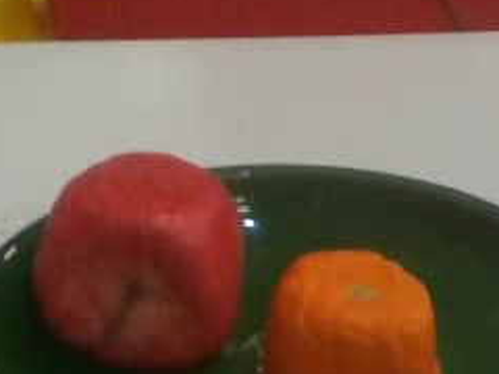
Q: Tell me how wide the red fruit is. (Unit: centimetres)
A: approx. 6.8 cm
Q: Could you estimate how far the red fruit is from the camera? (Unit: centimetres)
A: approx. 41.3 cm
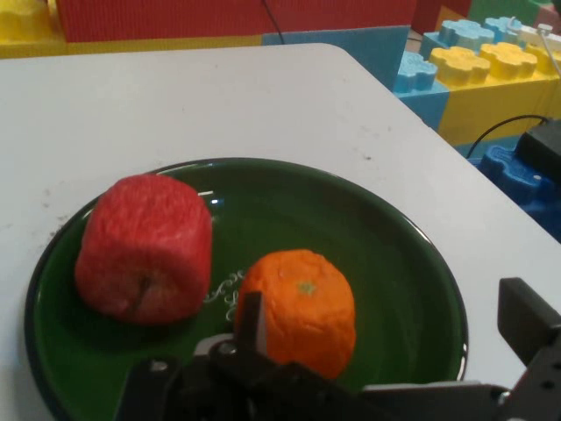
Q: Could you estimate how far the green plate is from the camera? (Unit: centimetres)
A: approx. 35.8 cm
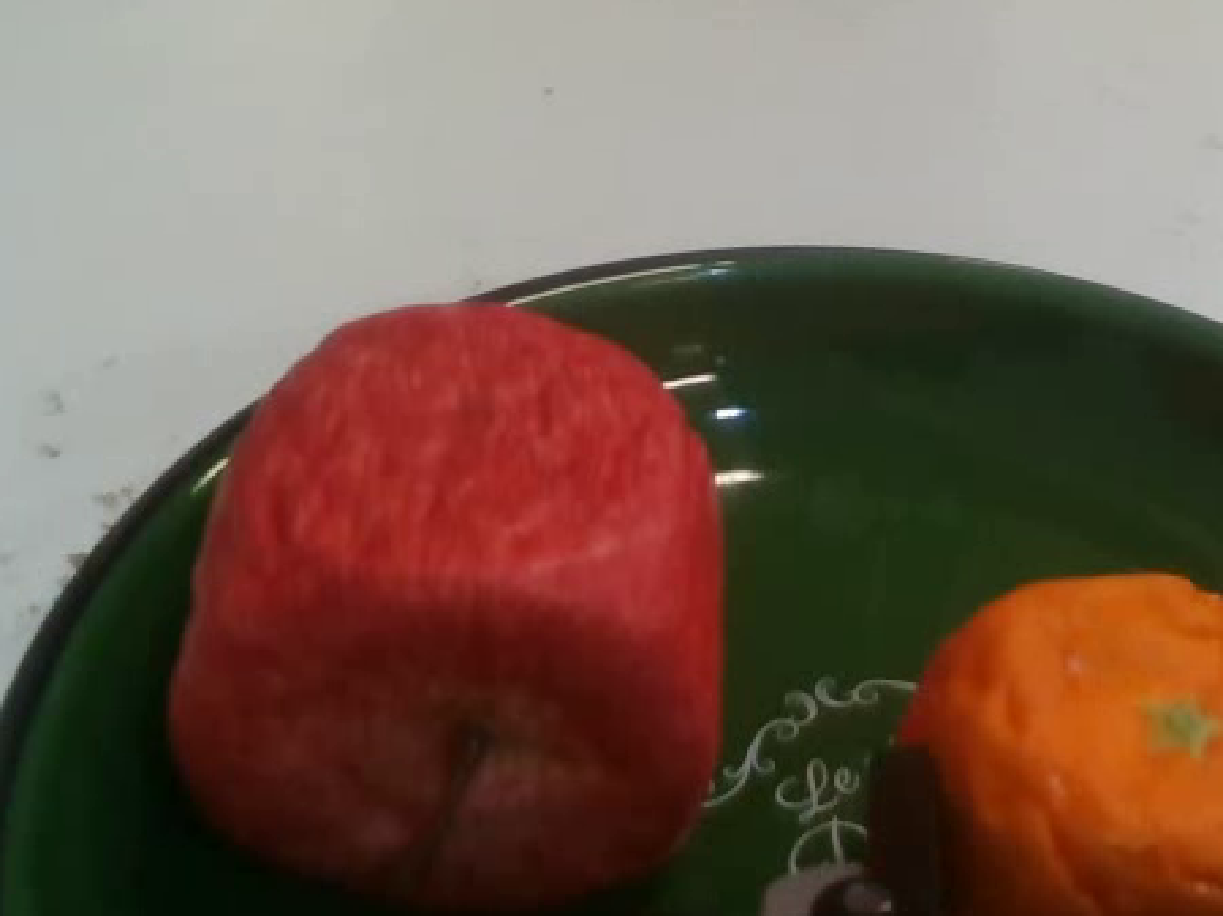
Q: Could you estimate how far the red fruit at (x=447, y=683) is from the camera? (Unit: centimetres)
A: approx. 18.3 cm
